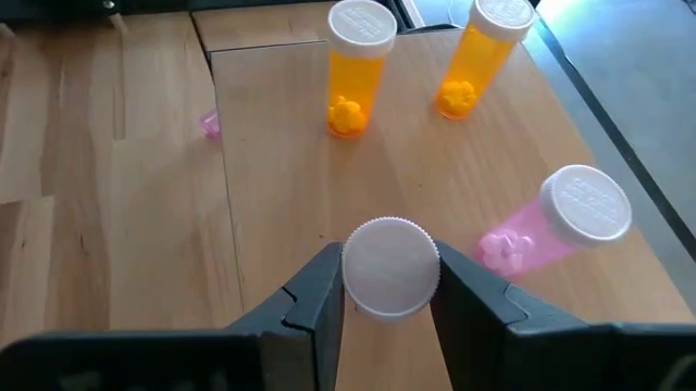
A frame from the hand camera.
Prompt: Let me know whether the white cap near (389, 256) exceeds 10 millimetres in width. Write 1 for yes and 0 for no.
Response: 1

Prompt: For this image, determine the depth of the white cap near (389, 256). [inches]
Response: 3.5 inches

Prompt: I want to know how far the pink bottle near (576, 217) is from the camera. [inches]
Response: 4.2 inches

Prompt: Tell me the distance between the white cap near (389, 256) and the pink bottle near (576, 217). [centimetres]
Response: 6.2 centimetres

